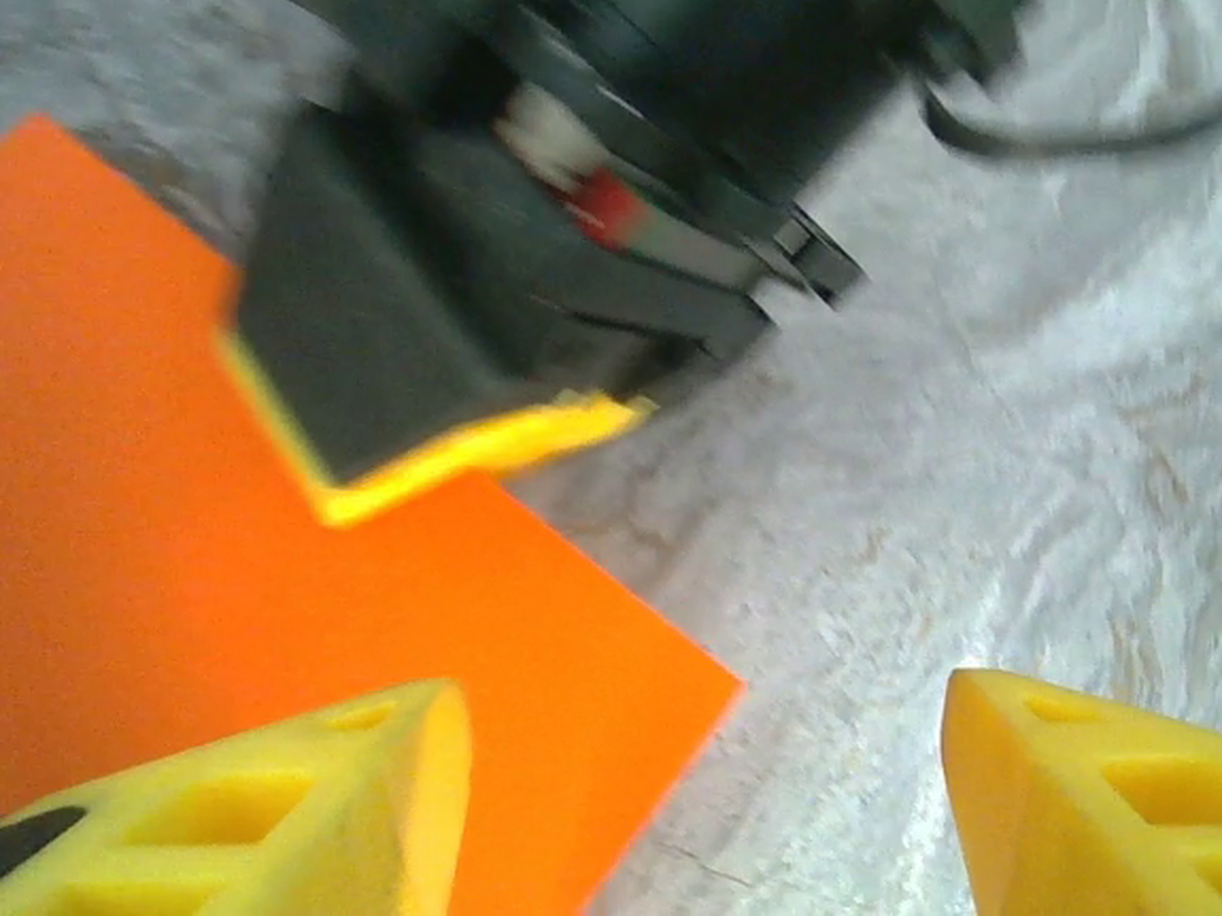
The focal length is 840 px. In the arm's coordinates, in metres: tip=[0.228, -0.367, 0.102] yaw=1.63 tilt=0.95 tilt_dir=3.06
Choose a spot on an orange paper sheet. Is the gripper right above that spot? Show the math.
Orange paper sheet: at (185, 608)
Spot straight below the gripper: (624, 776)
Error right in the image ≈ -0.088 m
Error up in the image ≈ 0.029 m
Image right, in the arm's axes = (cos(yaw), sin(yaw)) = (cos(1.63), sin(1.63)) = (-0.059, 0.998)
Image up, in the arm's axes = (-sin(yaw), cos(yaw)) = (-0.998, -0.059)
Move = error right * image right + error up * image up = -0.088 * (-0.059, 0.998) + 0.029 * (-0.998, -0.059) = (-0.024, -0.090) m
New position = tip + move = (0.228, -0.367) + (-0.024, -0.090) = (0.204, -0.457) m
Distance to move = sqrt((-0.024)^2 + (-0.090)^2) = 0.093 m
Lined up (within 0.02 m)? 0.093 >= 0.02, so no
